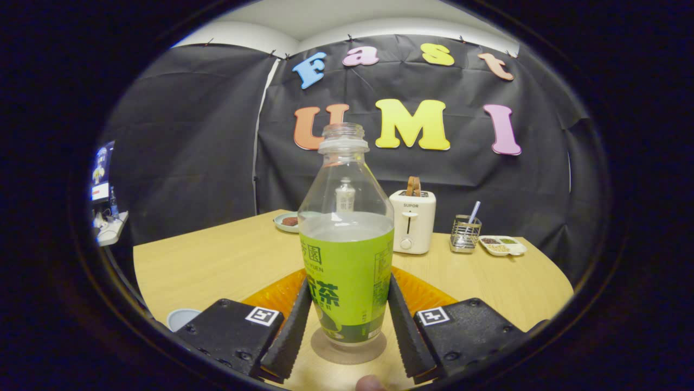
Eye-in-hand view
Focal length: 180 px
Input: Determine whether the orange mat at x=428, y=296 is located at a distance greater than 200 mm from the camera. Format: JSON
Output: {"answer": false}
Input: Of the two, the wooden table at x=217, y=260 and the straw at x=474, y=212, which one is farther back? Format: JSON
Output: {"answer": "straw"}
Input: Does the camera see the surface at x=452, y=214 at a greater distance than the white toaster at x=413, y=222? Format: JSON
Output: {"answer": true}
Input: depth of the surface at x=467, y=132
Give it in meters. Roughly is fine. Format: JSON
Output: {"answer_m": 0.55}
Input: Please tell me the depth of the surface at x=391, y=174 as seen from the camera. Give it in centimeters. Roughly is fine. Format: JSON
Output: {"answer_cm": 71}
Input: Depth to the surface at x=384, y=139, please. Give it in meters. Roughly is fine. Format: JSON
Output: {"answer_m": 0.71}
